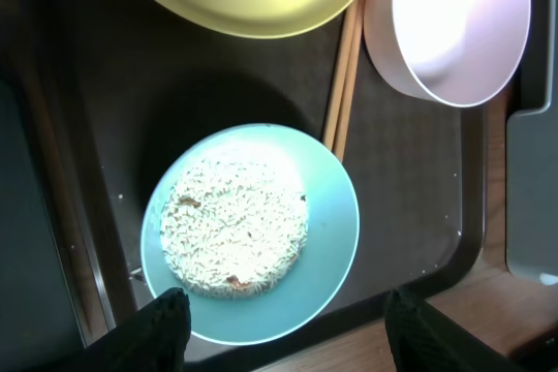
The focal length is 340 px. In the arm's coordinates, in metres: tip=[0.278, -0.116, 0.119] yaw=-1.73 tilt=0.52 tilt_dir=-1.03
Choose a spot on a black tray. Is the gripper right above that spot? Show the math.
Black tray: at (155, 82)
Where the gripper would land: (207, 219)
Offset right in the image ≈ -0.026 m
Offset up in the image ≈ 0.079 m
Image right, in the arm's axes = (cos(yaw), sin(yaw)) = (cos(-1.73), sin(-1.73)) = (-0.159, -0.987)
Image up, in the arm's axes = (-sin(yaw), cos(yaw)) = (0.987, -0.159)
Move = offset right × image right + offset up × image up = -0.026 × (-0.159, -0.987) + 0.079 × (0.987, -0.159) = (0.082, 0.013) m
Goal = tip + move = (0.278, -0.116) + (0.082, 0.013) = (0.360, -0.103) m
Distance to move = √(0.082² + 0.013²) = 0.083 m
Lined up (within 0.02 m)? 0.083 ≥ 0.02, so no
